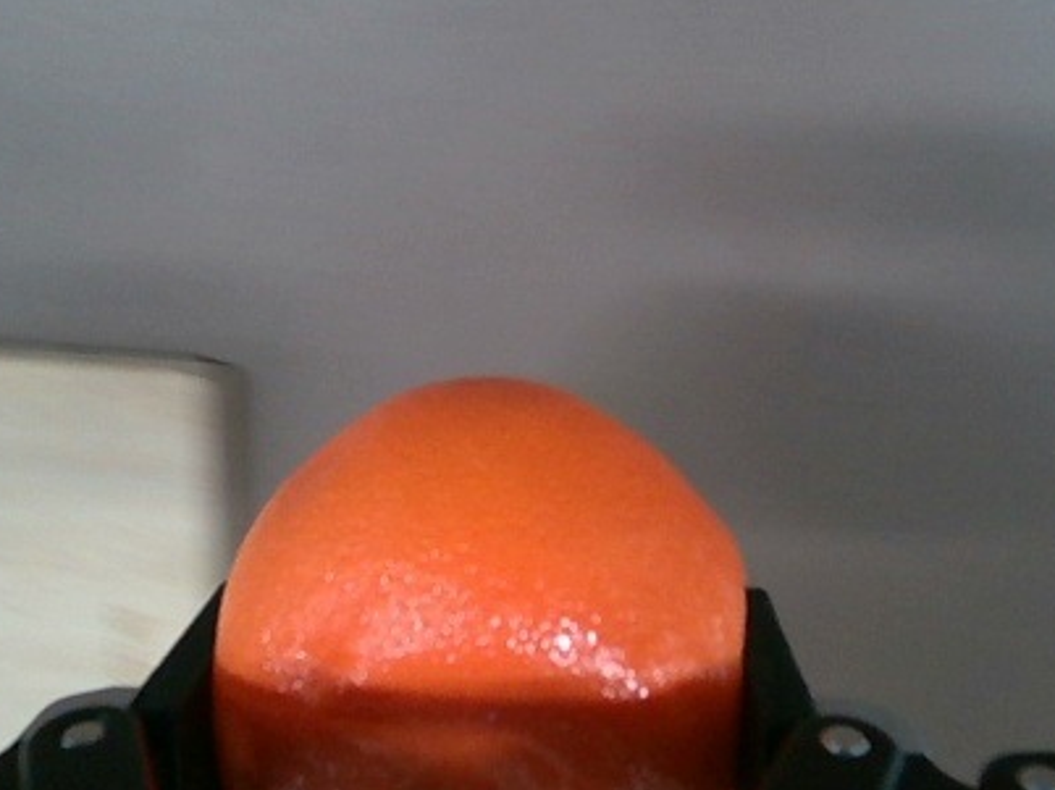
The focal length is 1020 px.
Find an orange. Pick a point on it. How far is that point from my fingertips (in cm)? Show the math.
Where the fingertips would meet: at (492, 663), depth ≈ 16.4 cm
Orange: at (481, 628), depth ≈ 11.8 cm
Ahead = object depth - fingertip depth = 11.8 - 16.4 = -4.6 cm
Right of the fingertips ≈ 0.2 cm
Down from the fingertips ≈ -2.2 cm
Total distance = sqrt(ahead^2 + right^2 + down^2) = sqrt((-4.6)^2 + 0.2^2 + (-2.2)^2) = 5.1 cm
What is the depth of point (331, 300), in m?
0.324
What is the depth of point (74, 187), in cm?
31.9
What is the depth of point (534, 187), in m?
0.314
